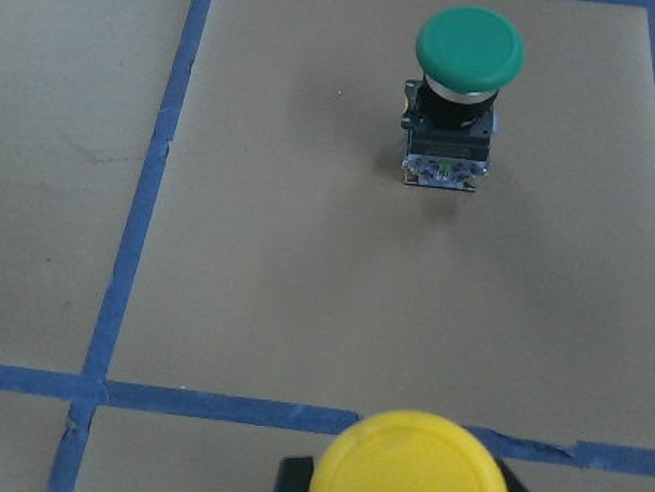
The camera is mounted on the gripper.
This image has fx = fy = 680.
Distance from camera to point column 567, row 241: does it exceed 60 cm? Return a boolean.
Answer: False
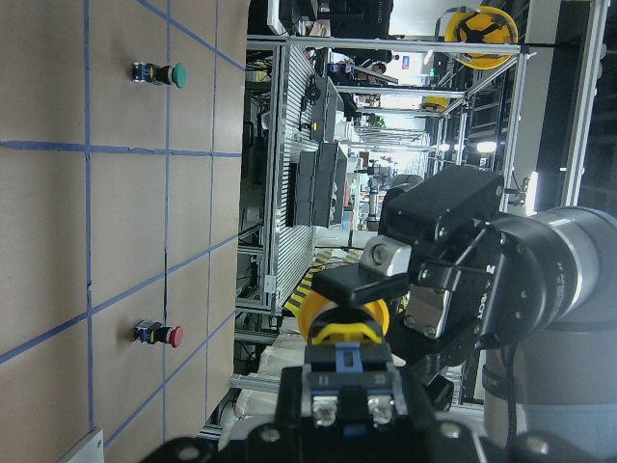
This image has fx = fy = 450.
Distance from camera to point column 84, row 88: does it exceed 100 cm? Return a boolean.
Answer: False
